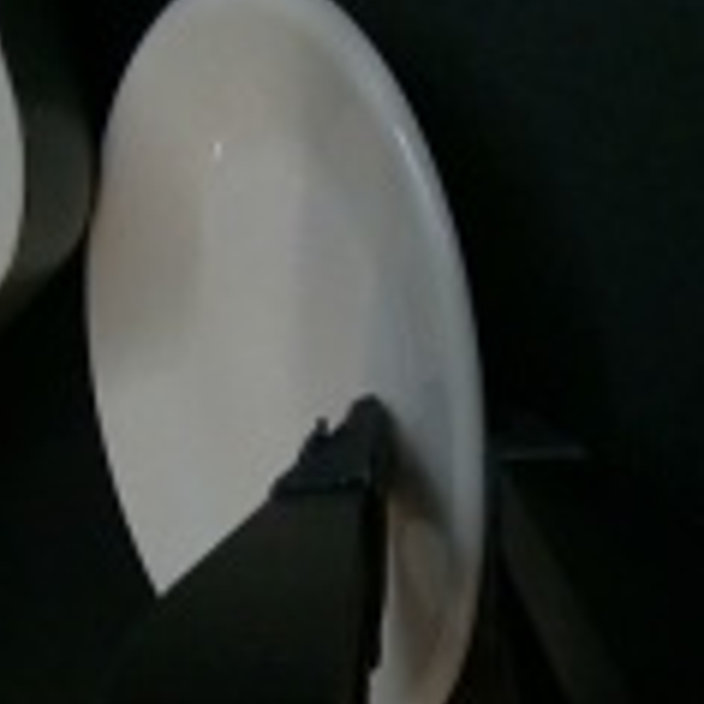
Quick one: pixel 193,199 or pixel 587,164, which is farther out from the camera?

pixel 193,199

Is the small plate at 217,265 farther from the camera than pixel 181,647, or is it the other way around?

small plate at 217,265

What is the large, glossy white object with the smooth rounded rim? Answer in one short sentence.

It looks like a plate or shallow dish.

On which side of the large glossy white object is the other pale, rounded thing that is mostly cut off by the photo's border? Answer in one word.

Left

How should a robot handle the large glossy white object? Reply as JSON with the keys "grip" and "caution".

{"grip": "hold it gently by the rim", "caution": "move slowly and avoid dropping or knocking it"}

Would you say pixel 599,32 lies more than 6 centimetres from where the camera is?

yes

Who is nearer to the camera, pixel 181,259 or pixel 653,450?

pixel 653,450

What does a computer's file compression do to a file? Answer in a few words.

Makes it take less storage

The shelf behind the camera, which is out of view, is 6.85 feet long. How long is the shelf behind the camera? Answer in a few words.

6.85 feet

